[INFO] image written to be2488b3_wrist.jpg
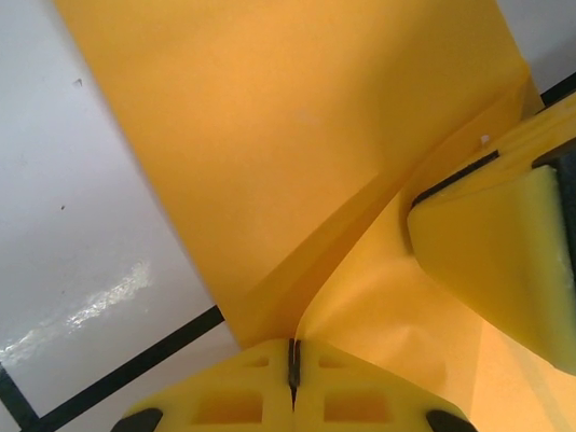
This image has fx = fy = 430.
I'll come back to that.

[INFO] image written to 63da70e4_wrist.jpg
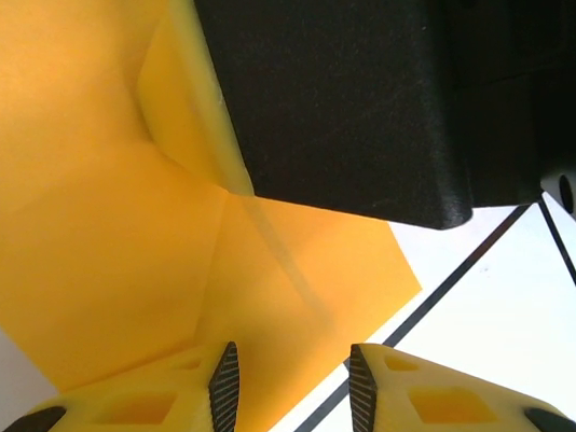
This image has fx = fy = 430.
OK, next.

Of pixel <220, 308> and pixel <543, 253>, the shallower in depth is pixel <220, 308>.
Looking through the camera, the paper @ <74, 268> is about 9.5 cm away.
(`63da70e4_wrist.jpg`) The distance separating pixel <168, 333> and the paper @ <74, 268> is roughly 2.7 cm.
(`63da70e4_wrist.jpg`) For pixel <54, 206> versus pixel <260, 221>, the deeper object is pixel <260, 221>.
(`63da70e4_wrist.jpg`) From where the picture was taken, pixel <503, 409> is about 6.3 cm away.
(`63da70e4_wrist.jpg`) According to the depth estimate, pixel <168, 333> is 10.4 cm from the camera.
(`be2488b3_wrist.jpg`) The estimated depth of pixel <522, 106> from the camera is 10.6 cm.
